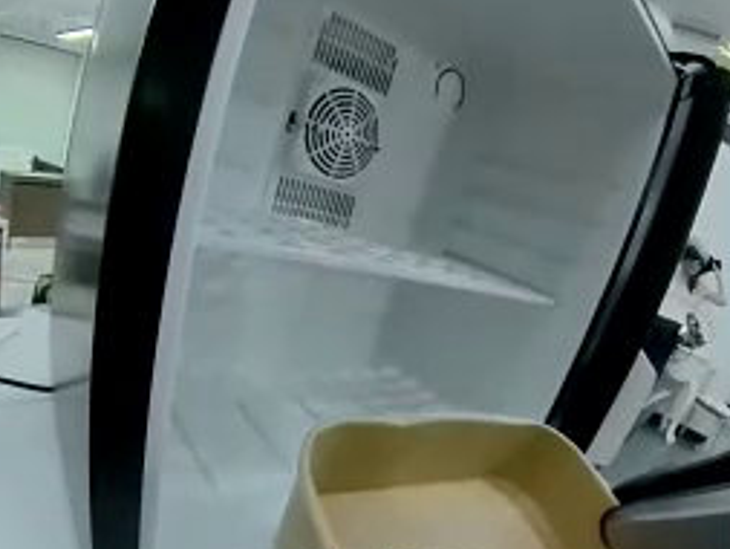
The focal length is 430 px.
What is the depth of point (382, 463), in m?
0.169
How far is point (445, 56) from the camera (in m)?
0.401
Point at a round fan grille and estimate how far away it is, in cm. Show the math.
Position in the image: (341, 122)
Edges: (340, 88), (340, 177)
Size in the image = 177 - 88 = 89 px
Actual size ≈ 8.0 cm
Distance = focal length * actual size / size in the image = 430 * 8.0 / 89 = 38.7 cm
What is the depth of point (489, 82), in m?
0.439
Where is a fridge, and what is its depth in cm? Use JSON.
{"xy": [393, 148], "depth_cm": 42.2}
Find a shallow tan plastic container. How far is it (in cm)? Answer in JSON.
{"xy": [503, 498], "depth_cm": 19.7}
